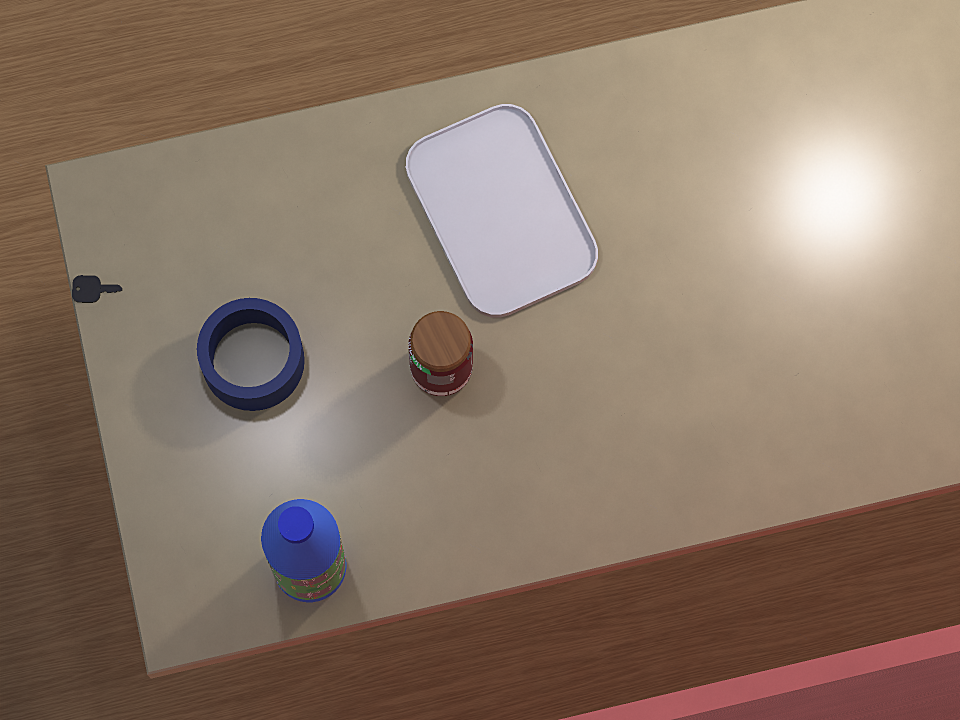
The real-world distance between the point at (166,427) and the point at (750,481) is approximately 0.6m.
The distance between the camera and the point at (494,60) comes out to 3.1m.
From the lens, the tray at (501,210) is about 2.3m away.
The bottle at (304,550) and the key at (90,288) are 0.4m apart.
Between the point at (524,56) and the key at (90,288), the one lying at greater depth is the point at (524,56).
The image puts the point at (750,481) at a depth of 2.3m.
